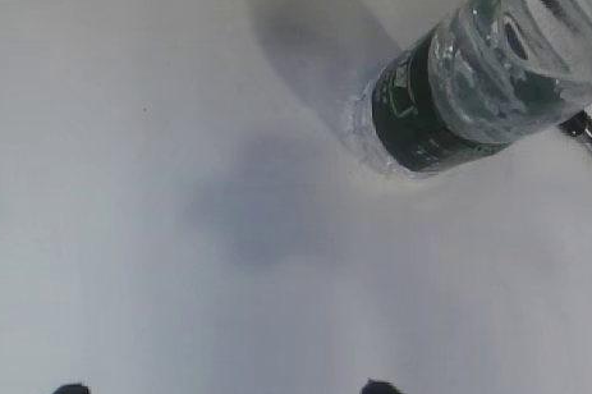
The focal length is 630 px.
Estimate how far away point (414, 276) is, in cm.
31.4
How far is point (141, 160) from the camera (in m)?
0.30
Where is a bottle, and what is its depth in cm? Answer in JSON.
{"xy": [529, 47], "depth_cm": 20.4}
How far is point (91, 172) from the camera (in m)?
0.29
